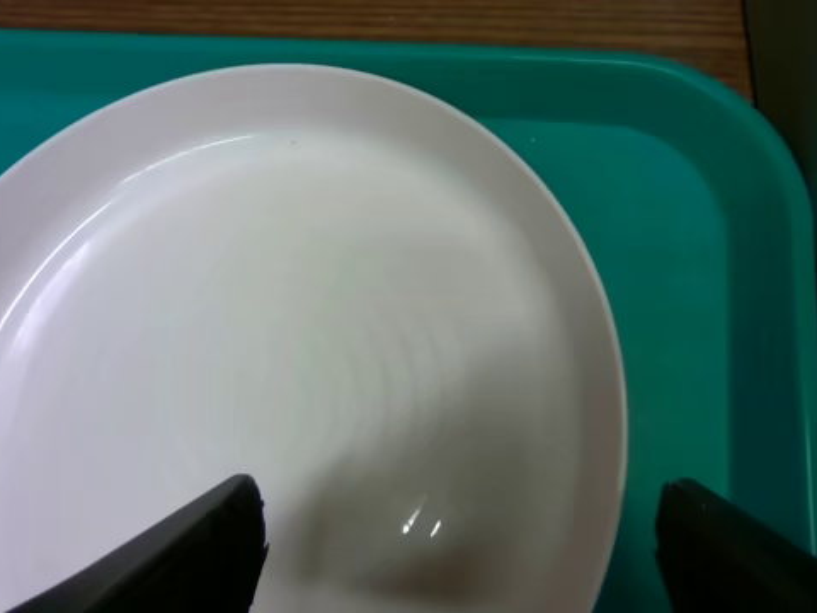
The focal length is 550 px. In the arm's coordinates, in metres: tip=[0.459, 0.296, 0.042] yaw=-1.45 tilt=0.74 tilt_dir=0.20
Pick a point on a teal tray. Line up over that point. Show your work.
Teal tray: pixel (659, 159)
Going straight down, the gripper lands at: (471, 499)
Gap right in the image: about 0.054 m
Gap up in the image: about 0.092 m
Image right, in the arm's axes = (cos(yaw), sin(yaw)) = (cos(-1.45), sin(-1.45)) = (0.121, -0.993)
Image up, in the arm's axes = (-sin(yaw), cos(yaw)) = (0.993, 0.121)
Move = gap right * image right + gap up * image up = 0.054 * (0.121, -0.993) + 0.092 * (0.993, 0.121) = (0.098, -0.042) m
Goal = tip + move = (0.459, 0.296) + (0.098, -0.042) = (0.557, 0.254) m
Length of the move = sqrt(0.098^2 + (-0.042)^2) = 0.107 m
Lined up already (within 0.02 m)? 0.107 >= 0.02, so no
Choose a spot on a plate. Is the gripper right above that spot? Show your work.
Plate: pixel (266, 286)
Going straight down, the gripper lands at: (471, 499)
Gap right in the image: about -0.057 m
Gap up in the image: about 0.055 m
Image right, in the arm's axes = (cos(yaw), sin(yaw)) = (cos(-1.45), sin(-1.45)) = (0.121, -0.993)
Image up, in the arm's axes = (-sin(yaw), cos(yaw)) = (0.993, 0.121)
Move = gap right * image right + gap up * image up = -0.057 * (0.121, -0.993) + 0.055 * (0.993, 0.121) = (0.048, 0.063) m
Goal = tip + move = (0.459, 0.296) + (0.048, 0.063) = (0.507, 0.359) m
Length of the move = sqrt(0.048^2 + 0.063^2) = 0.079 m
Lined up (within 0.02 m)? 0.079 >= 0.02, so no
